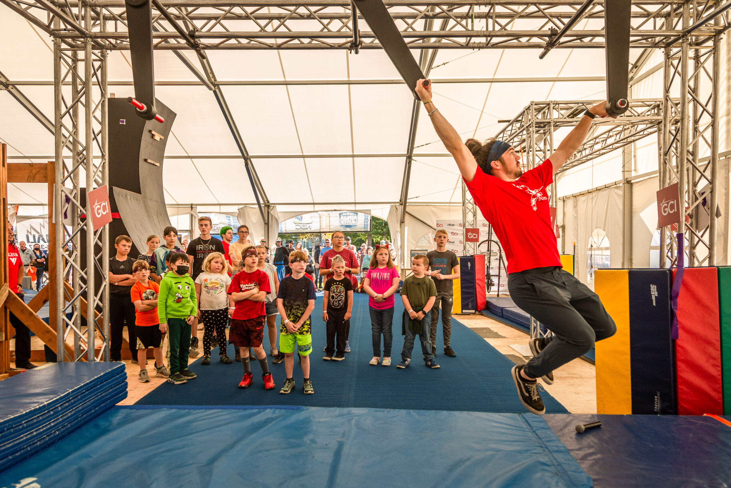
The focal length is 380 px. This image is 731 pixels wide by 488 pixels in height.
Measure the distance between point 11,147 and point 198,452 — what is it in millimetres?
13616

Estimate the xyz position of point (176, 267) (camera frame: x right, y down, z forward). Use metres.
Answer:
(-1.88, 0.23, 3.75)

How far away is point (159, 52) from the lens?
8844 millimetres

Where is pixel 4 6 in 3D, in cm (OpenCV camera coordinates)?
(-703, -463, 736)

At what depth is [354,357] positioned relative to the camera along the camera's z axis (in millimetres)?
4758

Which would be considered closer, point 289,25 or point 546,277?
point 546,277

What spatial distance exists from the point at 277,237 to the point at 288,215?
1158 millimetres

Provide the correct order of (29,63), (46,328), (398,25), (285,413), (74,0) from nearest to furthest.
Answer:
1. (285,413)
2. (46,328)
3. (74,0)
4. (398,25)
5. (29,63)

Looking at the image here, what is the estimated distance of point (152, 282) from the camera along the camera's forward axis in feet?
13.4

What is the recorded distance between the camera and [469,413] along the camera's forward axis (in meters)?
2.45

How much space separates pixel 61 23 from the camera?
6262 mm

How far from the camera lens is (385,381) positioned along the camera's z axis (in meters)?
3.83

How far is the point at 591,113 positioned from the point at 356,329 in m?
5.18

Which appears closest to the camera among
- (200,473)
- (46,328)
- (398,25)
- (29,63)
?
(200,473)

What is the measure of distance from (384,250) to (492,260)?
27.3 ft

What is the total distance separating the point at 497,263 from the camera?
1234cm

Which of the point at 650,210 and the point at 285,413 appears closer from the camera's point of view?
the point at 285,413

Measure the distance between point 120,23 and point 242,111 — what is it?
10.4 ft

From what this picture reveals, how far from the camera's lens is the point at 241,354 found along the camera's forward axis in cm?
368

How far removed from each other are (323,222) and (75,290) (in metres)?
11.1

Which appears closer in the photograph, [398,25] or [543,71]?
[398,25]

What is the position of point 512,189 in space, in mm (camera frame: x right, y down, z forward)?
(797, -293, 2053)

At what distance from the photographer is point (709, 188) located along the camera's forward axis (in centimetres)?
436
